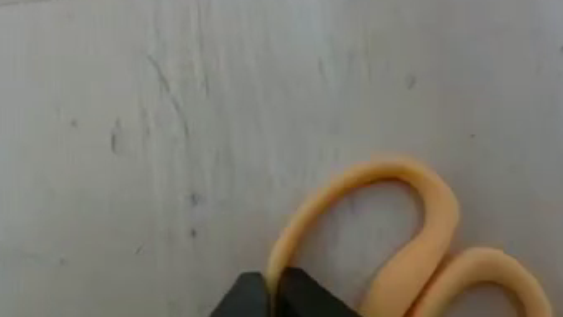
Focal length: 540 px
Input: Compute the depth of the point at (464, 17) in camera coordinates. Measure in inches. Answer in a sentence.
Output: From the lens, the point at (464, 17) is about 5 in away.
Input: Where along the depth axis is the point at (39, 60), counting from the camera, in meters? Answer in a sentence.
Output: Seen from the camera, the point at (39, 60) lies at a depth of 0.11 m.
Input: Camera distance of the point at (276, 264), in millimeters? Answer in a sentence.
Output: The point at (276, 264) has a depth from the camera of 103 mm.
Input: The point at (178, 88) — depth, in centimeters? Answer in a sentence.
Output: Along the camera's viewing axis, the point at (178, 88) is 11 cm out.
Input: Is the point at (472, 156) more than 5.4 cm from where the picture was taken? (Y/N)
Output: Y
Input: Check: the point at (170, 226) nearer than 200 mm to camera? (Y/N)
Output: Y
